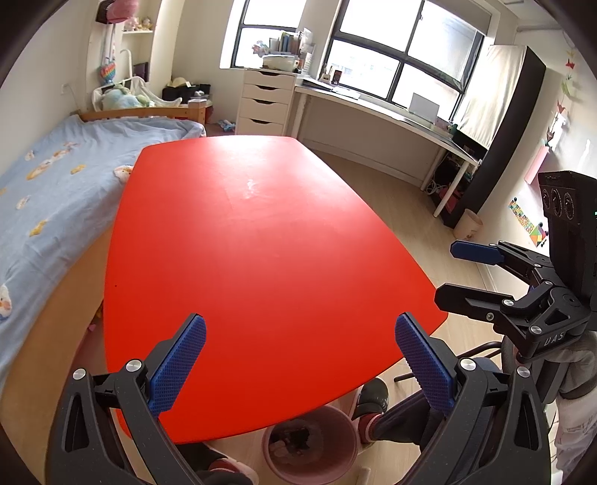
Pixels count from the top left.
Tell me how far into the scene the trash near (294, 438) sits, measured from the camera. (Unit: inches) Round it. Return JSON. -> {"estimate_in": 19}
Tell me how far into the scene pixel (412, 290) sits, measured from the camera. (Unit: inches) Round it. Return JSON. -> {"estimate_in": 14}
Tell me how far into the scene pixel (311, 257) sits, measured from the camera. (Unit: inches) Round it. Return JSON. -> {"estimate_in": 14}
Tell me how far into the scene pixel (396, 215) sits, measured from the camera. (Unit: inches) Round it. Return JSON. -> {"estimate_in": 59}
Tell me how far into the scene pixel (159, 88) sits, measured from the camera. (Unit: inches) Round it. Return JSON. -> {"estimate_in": 53}
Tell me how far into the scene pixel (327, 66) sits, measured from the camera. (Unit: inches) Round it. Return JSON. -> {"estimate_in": 61}
